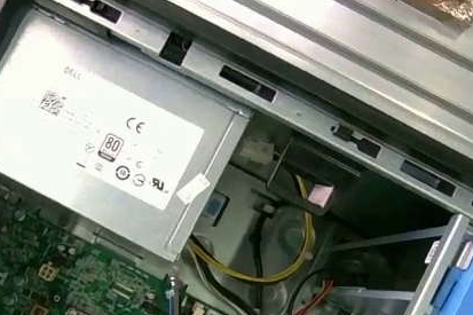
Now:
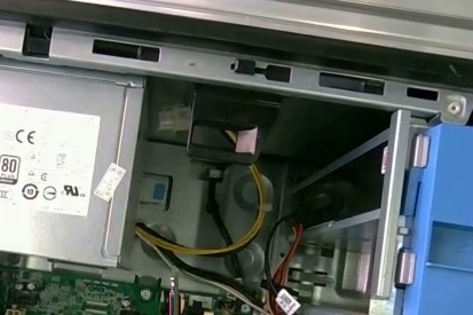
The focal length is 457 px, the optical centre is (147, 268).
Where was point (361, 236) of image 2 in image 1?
[380, 310]
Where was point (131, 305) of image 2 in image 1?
[154, 299]
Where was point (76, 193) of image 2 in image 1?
[161, 187]
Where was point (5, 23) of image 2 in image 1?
[153, 24]
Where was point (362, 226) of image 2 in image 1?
[385, 301]
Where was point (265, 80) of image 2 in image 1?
[356, 150]
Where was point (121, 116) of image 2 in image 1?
[222, 136]
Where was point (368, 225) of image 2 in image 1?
[391, 302]
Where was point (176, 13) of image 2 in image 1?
[303, 67]
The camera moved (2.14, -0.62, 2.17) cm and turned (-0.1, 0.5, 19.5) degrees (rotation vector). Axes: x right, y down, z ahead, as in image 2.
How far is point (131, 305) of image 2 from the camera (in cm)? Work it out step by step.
In image 1: (154, 299)
Lens distortion: small
Corrected for the turn = (154, 299) rotated by (0.1, -0.5, -19.5) degrees = (160, 295)
Shift in x = 160 − 131 = 29 px
Pixels from centre = 160 − 147 = 13 px
Depth = (focal length × move right − pixels from centre × move ahead) ÷ shift = (457 × 2.14 − 13 × 2.17) ÷ 29 = (977.98 − 28.21) ÷ 29 = 949.77 ÷ 29 = 32.8 cm
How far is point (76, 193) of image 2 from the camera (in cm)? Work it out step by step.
In image 1: (161, 187)
Lens distortion: small
Corrected for the turn = (161, 187) rotated by (0.1, -0.5, -19.5) degrees = (129, 187)
Shift in x = 129 − 76 = 53 px
Pixels from centre = 129 − 147 = -18 px
Depth = (focal length × move right − pixels from centre × move ahead) ÷ shift = (457 × 2.14 − (-18) × 2.17) ÷ 53 = (977.98 − (-39.06)) ÷ 53 = 1017.04 ÷ 53 = 19.2 cm
